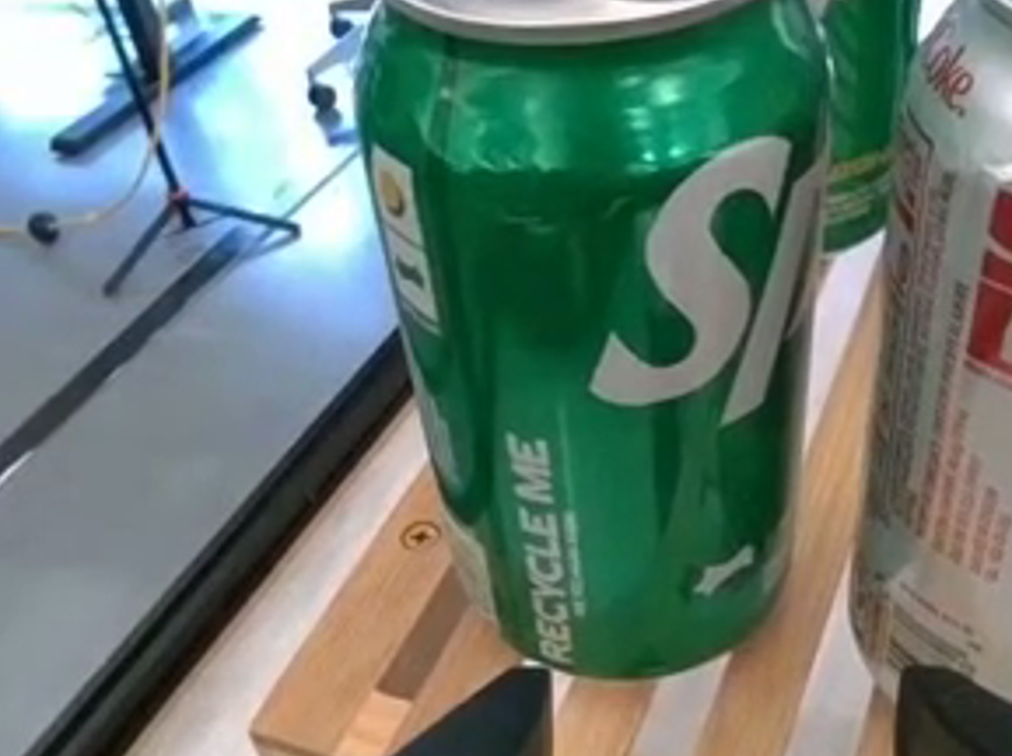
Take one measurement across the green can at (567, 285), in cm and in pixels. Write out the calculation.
True span: about 5.8 cm
Edge pixels: (393, 285), (810, 285)
Span in the image = 810 - 393 = 417 px
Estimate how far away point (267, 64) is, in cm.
295.3
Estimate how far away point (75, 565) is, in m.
1.643
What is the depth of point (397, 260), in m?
0.157
